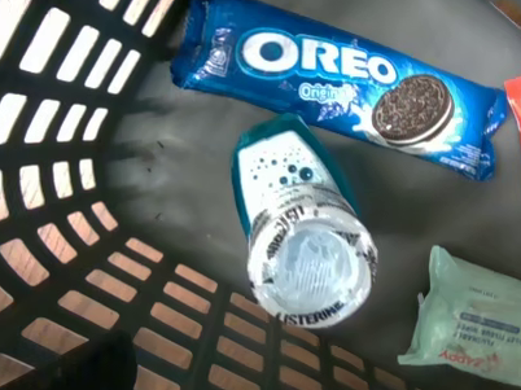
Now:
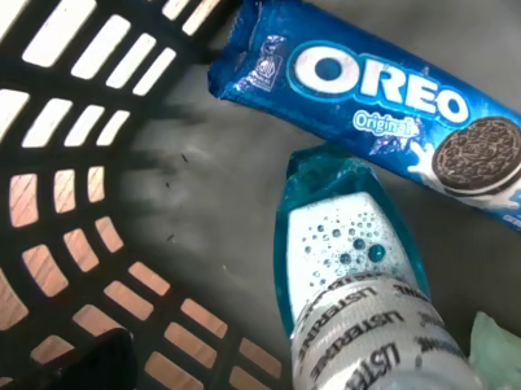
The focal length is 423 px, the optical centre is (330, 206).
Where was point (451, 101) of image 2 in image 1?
[380, 66]
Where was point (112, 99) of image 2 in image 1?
[91, 98]
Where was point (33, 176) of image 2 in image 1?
[35, 168]
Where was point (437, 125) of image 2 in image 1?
[371, 87]
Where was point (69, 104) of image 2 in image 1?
[57, 103]
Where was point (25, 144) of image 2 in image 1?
[26, 140]
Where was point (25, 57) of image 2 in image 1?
[21, 66]
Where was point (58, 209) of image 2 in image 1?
[60, 196]
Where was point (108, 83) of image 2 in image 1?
[86, 84]
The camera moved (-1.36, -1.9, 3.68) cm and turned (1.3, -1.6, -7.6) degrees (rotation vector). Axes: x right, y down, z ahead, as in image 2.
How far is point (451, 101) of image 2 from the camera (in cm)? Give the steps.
Same point in image 1: (380, 66)
Lens distortion: small
With the camera's turn undone = (380, 66) rotated by (-1.3, 1.6, 7.6) degrees = (409, 85)
Disparity in x = 409 - 451 = -42 px
Pixels from centre = 409 - 330 = 79 px
Depth = (focal length × move right - pixels from centre × move ahead) / disparity = (423 × (-1.36) - 79 × 3.68) / (-42) = (-575.28 - 290.72) / (-42) = -866 / (-42) = 20.6 cm
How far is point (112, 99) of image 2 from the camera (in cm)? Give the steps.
Same point in image 1: (91, 98)
Lens distortion: small
With the camera's turn undone = (91, 98) rotated by (-1.3, 1.6, 7.6) degrees = (123, 80)
Disparity in y = 80 - 99 = -19 px
Pixels from centre = 80 - 206 = -126 px
Depth = (focal length × move down - pixels from centre × move ahead) / disparity = (423 × (-1.9) - (-126) × 3.68) / (-19) = (-803.7 - (-463.68)) / (-19) = -340.02 / (-19) = 17.9 cm
